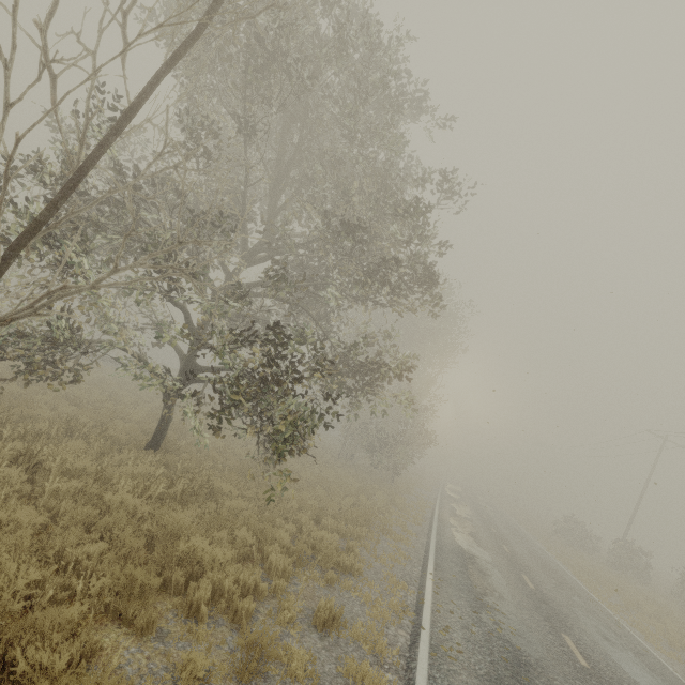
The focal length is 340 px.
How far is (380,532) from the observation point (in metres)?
12.9

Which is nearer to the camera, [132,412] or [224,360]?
[224,360]

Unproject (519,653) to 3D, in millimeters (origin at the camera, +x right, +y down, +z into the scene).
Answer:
(3776, 6628, 7301)

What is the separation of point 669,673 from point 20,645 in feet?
50.6

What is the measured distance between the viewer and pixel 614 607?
1559 centimetres

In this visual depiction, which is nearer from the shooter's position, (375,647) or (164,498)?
(375,647)

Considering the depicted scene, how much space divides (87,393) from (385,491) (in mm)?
16349

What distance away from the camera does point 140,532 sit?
19.9 feet

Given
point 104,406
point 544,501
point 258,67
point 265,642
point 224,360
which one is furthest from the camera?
point 544,501

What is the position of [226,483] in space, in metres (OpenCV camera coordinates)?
(-3.65, 4.42, 10.76)

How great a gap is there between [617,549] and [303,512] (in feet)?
93.7

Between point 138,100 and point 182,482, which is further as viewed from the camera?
point 182,482

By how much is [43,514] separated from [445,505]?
81.1 ft

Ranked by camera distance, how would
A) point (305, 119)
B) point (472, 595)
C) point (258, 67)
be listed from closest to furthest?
point (258, 67) < point (472, 595) < point (305, 119)

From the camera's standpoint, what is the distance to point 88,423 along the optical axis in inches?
440

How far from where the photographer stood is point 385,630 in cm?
666

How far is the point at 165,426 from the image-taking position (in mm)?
11219

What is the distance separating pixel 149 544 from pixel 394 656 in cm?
497

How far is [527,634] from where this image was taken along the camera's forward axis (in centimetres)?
838

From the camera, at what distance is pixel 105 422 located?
12.2 meters

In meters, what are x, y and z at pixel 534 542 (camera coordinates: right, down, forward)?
(13.88, 14.42, 24.75)

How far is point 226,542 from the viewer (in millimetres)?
7238
